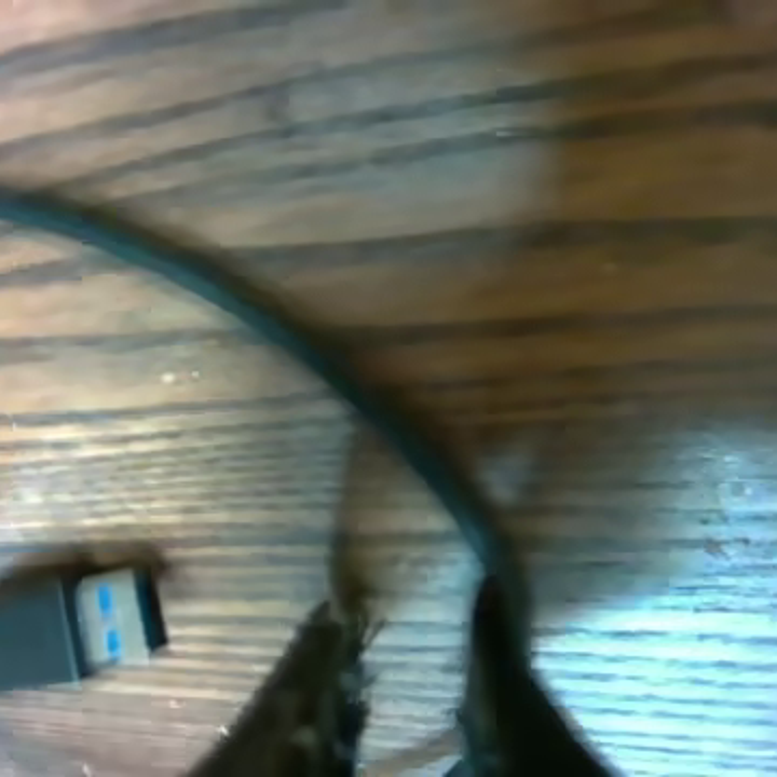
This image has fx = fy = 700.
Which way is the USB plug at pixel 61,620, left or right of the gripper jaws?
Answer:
left
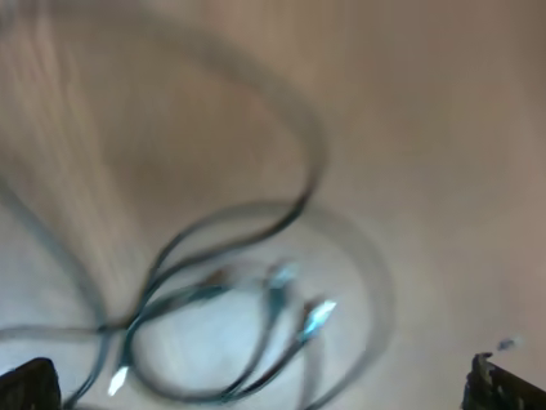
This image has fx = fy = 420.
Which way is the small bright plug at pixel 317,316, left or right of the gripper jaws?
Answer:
right
